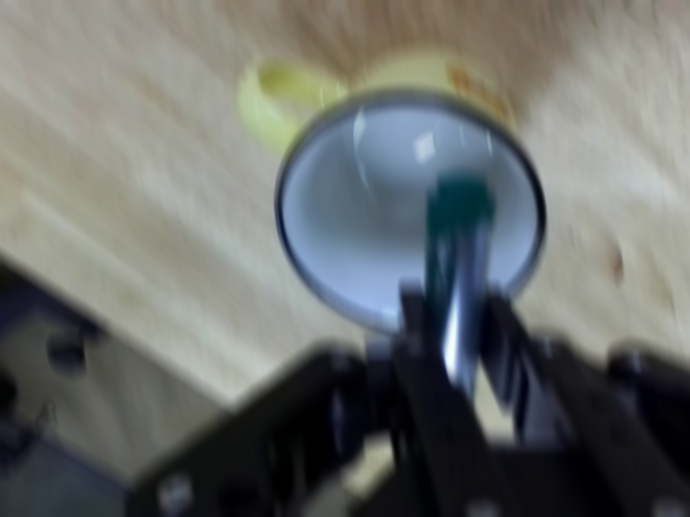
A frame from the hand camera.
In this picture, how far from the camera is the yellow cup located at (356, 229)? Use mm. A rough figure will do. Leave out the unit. 233
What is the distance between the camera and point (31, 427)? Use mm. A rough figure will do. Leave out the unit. 1816
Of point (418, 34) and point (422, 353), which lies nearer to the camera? point (422, 353)
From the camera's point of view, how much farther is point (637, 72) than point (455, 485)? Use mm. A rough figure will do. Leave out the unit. 146
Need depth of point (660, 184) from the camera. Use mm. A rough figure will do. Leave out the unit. 244
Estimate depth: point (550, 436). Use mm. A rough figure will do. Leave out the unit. 105
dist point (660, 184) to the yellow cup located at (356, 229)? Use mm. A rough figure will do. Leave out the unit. 145
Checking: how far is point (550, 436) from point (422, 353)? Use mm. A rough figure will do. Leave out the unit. 33
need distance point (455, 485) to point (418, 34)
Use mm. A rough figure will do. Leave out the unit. 204
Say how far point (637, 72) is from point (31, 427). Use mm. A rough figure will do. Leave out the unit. 2094
